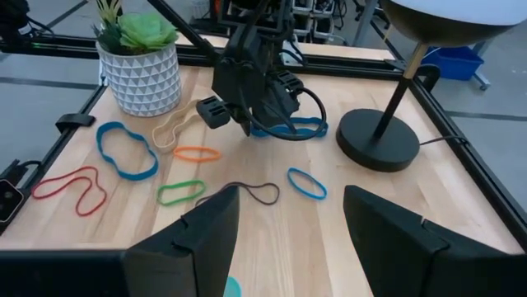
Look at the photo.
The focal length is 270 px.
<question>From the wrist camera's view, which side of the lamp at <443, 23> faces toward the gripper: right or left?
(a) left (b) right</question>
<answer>a</answer>
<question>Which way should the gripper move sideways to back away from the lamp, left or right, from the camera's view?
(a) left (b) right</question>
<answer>a</answer>
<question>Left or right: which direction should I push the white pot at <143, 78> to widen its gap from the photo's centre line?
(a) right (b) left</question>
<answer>b</answer>
